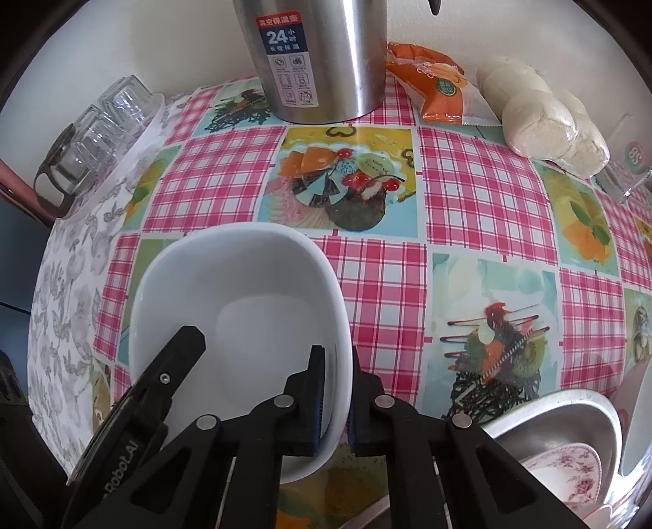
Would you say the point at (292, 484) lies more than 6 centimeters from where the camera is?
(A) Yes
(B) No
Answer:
(A) Yes
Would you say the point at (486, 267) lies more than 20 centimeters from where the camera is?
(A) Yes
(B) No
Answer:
(B) No
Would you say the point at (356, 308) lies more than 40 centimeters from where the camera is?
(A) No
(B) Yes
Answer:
(A) No
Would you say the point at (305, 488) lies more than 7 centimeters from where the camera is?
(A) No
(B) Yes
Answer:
(B) Yes
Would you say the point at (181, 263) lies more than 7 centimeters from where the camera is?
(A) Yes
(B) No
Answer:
(A) Yes
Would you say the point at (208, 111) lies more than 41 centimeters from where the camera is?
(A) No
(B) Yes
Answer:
(A) No
